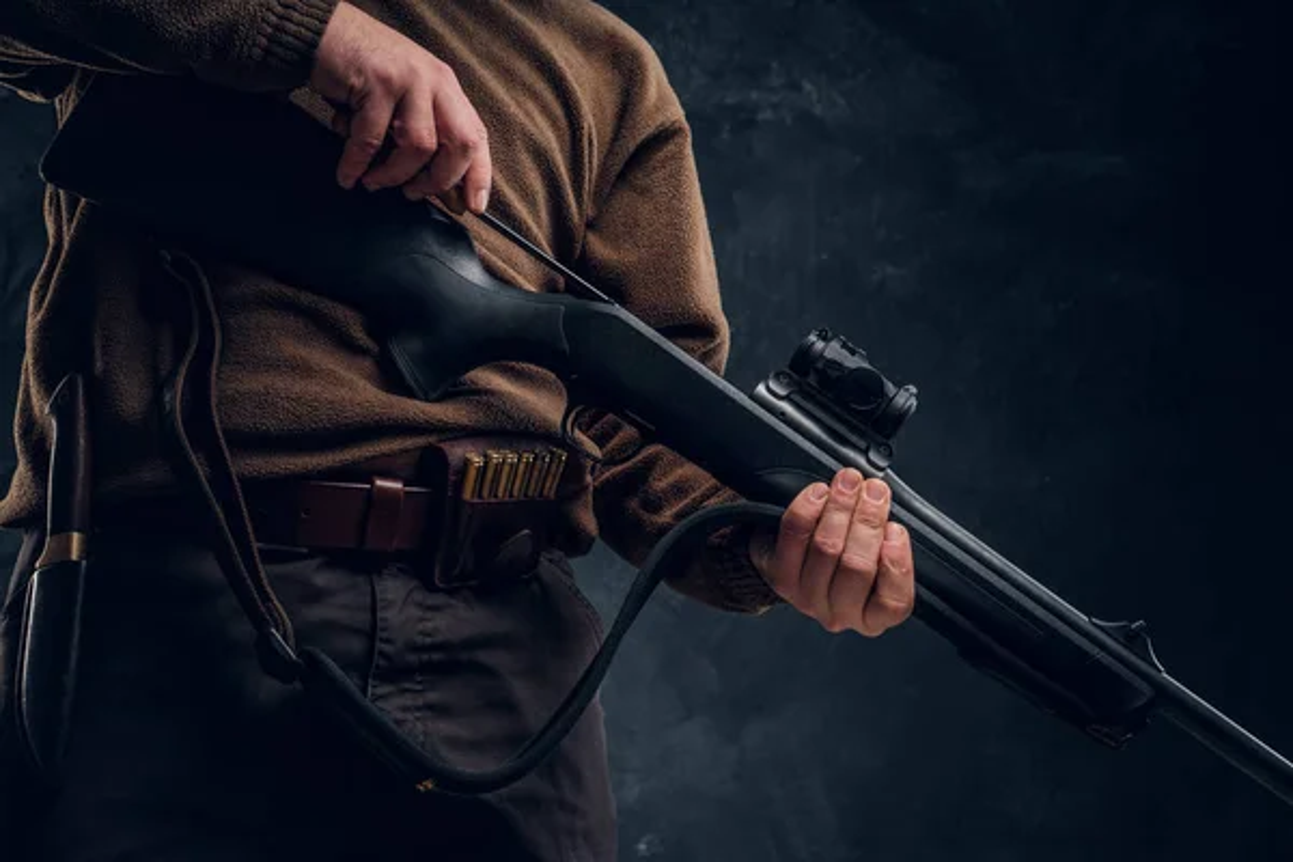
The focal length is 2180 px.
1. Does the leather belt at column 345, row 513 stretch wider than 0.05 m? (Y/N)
N
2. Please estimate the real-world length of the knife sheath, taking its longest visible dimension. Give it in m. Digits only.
0.23
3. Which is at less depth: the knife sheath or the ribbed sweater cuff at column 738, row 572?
knife sheath
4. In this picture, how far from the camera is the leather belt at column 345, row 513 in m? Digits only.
1.31
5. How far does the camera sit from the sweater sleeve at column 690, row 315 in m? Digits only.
1.51
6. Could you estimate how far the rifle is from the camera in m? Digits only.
1.38
